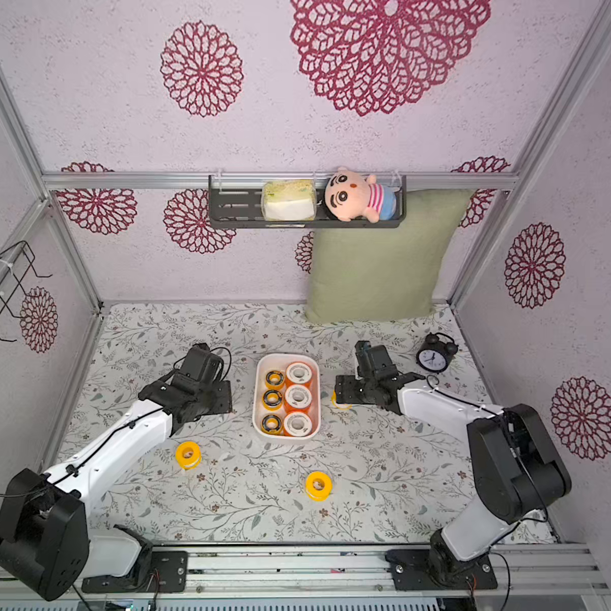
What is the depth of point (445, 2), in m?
0.713
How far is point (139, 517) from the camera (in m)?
0.823
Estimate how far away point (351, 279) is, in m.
1.043
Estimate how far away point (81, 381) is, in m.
1.076
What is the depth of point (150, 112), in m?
0.845
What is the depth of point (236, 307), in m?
1.234
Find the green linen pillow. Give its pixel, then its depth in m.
(356, 273), 1.035 m
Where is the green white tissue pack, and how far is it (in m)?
(284, 200), 0.919 m
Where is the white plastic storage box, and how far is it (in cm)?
(265, 363), 102.1 cm
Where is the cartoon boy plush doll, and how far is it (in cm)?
(350, 196), 85.7 cm
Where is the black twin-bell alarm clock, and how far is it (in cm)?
(438, 349), 102.5 cm
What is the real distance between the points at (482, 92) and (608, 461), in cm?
80.9
